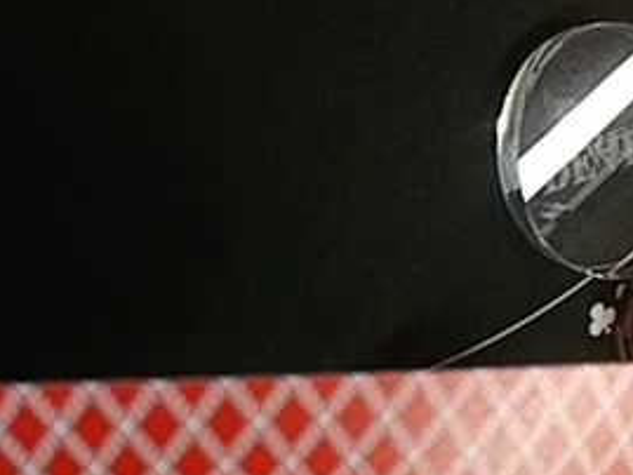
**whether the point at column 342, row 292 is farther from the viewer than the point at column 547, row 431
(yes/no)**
Yes.

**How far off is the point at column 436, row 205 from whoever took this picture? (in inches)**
Estimated at 7.0 inches.

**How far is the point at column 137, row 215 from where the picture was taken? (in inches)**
Looks like 6.3 inches.

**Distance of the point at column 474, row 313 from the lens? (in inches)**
7.3 inches or so.

